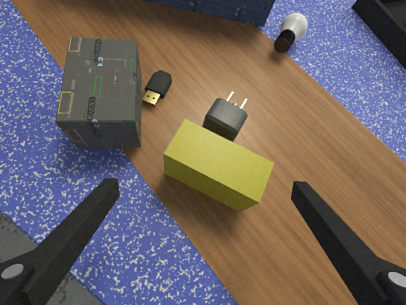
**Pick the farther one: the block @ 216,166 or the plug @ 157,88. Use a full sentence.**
Of the block @ 216,166 and the plug @ 157,88, the one farther from the camera is the plug.

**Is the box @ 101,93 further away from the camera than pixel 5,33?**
No

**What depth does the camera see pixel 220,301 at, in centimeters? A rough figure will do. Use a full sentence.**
In camera coordinates, pixel 220,301 has a depth of 15 cm.

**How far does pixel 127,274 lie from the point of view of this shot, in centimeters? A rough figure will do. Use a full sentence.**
In camera coordinates, pixel 127,274 has a depth of 15 cm.

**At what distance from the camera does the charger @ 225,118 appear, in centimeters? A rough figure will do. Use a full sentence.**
The charger @ 225,118 lies at roughly 17 cm from the camera.

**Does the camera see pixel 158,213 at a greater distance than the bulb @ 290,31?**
No

